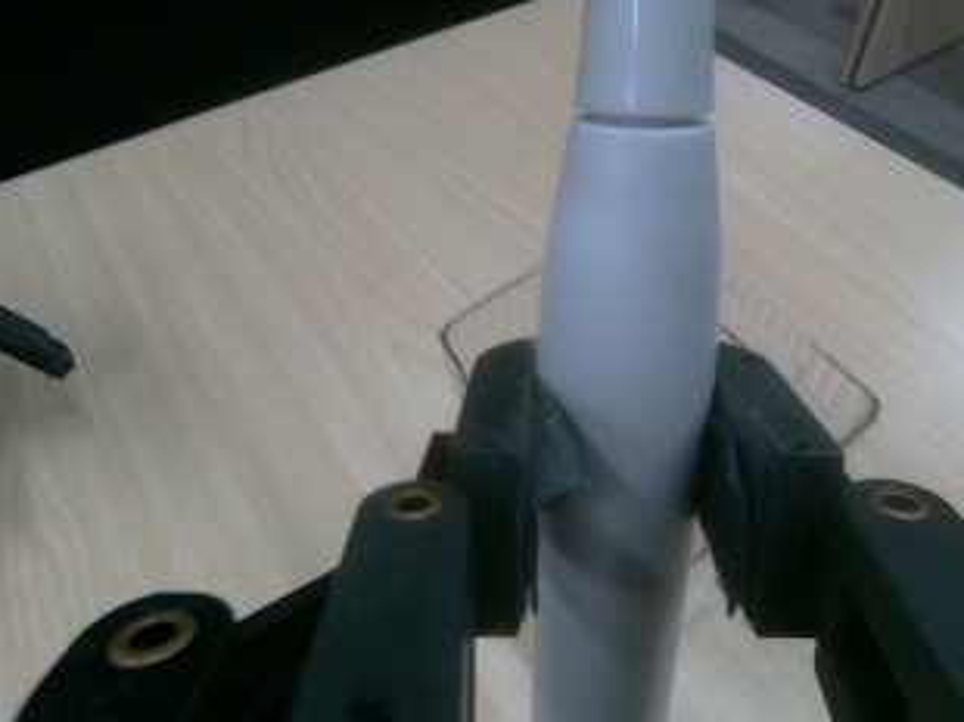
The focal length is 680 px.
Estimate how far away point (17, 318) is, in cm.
30.8
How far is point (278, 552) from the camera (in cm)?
28.7
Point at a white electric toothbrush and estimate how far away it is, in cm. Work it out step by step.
Location: (629, 297)
Edges: (538, 344), (712, 352)
Apparent size = sqrt((712 - 538)^2 + (352 - 344)^2) = 174 px
Physical size ≈ 2.3 cm
Distance from the camera = focal length * physical size / apparent size = 680 * 2.3 / 174 = 9.0 cm
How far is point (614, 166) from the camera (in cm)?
8.0
